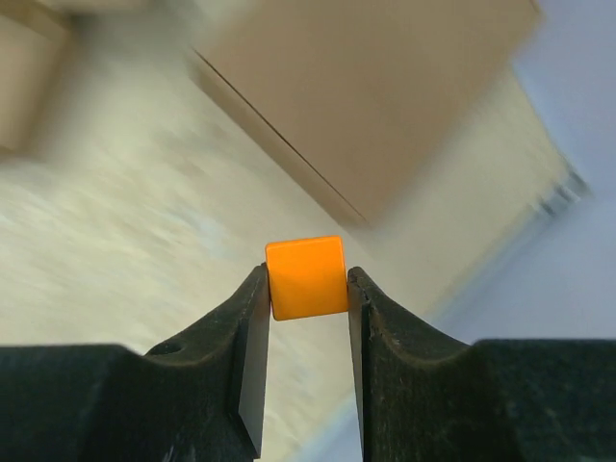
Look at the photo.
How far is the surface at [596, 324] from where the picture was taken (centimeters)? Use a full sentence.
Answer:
In camera coordinates, the surface at [596, 324] has a depth of 33.2 cm.
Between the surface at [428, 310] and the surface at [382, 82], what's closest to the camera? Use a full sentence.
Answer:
Between the surface at [382, 82] and the surface at [428, 310], the nearer to the camera turns out to be the surface at [382, 82].
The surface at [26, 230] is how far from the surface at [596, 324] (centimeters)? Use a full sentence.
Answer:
In the real scene, the surface at [596, 324] and the surface at [26, 230] are separated by 48.3 cm, point to point.
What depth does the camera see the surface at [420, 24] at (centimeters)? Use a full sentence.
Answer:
In camera coordinates, the surface at [420, 24] has a depth of 30.2 cm.
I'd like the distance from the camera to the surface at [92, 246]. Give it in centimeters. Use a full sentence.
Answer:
Looking through the camera, the surface at [92, 246] is about 30.5 cm away.
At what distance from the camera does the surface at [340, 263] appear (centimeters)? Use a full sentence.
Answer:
The photo places the surface at [340, 263] at a depth of 13.9 cm.
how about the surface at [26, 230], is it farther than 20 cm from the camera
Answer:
Yes.
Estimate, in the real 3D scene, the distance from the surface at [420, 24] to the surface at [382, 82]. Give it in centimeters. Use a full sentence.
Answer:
The distance of the surface at [420, 24] from the surface at [382, 82] is about 5.8 cm.
